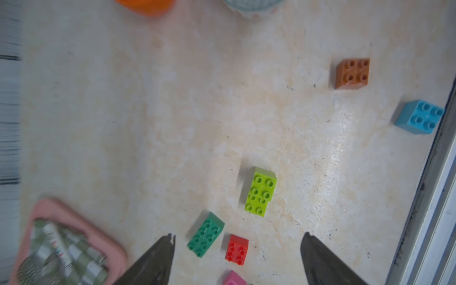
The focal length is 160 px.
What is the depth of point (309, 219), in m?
0.245
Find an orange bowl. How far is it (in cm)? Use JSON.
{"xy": [154, 9], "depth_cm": 20.5}
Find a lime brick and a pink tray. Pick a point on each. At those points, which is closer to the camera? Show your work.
Lime brick: at (262, 188), depth ≈ 21.8 cm
Pink tray: at (49, 209), depth ≈ 30.0 cm
Depths: 21.8 < 30.0
Answer: lime brick
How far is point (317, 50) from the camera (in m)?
0.218
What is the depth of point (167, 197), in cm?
27.1
